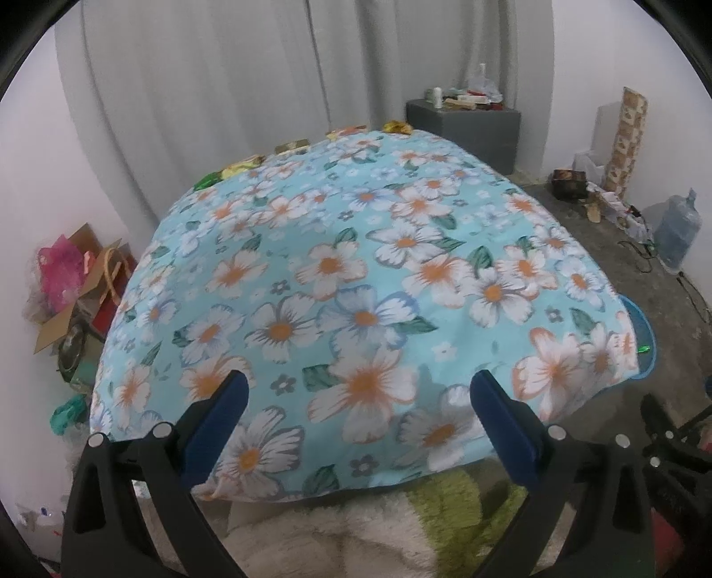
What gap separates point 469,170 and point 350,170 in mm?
177

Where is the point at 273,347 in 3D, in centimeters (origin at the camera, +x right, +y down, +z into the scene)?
(-6.2, 3.6, 19.9)

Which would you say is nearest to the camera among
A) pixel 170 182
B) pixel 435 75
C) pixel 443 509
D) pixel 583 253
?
pixel 443 509

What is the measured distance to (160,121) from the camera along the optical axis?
70.0 centimetres

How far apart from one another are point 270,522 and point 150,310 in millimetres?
252

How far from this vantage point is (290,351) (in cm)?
19.5

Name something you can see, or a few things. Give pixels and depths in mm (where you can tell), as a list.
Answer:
- curtain (214,80)
- flowered cloth (338,249): 260 mm
- grey cabinet (467,129): 994 mm
- open cardboard box (54,332)

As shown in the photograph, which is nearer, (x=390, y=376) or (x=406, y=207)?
(x=390, y=376)

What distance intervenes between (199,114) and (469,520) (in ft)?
4.219

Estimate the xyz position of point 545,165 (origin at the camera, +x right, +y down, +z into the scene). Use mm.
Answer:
(1101, -781, 1153)

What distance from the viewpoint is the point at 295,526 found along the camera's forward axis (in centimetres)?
14.9

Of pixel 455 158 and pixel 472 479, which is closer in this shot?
pixel 472 479

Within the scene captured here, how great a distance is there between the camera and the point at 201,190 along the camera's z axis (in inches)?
17.68

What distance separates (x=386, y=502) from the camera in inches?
6.09

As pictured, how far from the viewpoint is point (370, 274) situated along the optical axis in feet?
0.756

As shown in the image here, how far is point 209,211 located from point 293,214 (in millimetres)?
163

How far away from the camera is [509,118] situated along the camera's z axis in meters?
0.990

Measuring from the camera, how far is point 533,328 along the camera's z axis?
0.559ft
